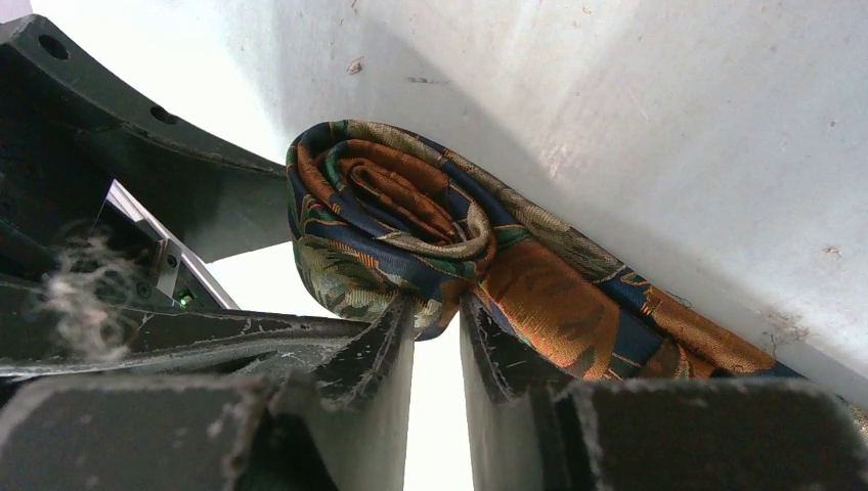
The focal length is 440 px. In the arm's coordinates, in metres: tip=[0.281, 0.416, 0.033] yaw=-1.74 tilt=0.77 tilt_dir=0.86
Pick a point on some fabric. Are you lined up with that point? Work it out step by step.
Fabric: at (407, 222)
Spot straight below the gripper: (435, 298)
Offset right in the picture ≈ -0.009 m
Offset up in the picture ≈ 0.027 m
Picture right, in the arm's axes = (cos(yaw), sin(yaw)) = (cos(-1.74), sin(-1.74)) = (-0.168, -0.986)
Picture up, in the arm's axes = (-sin(yaw), cos(yaw)) = (0.986, -0.168)
Move = offset right × picture right + offset up × picture up = -0.009 × (-0.168, -0.986) + 0.027 × (0.986, -0.168) = (0.028, 0.004) m
Target = tip + move = (0.281, 0.416) + (0.028, 0.004) = (0.309, 0.420) m
Distance to move = √(0.028² + 0.004²) = 0.028 m
Lined up (within 0.02 m)? 0.028 ≥ 0.02, so no
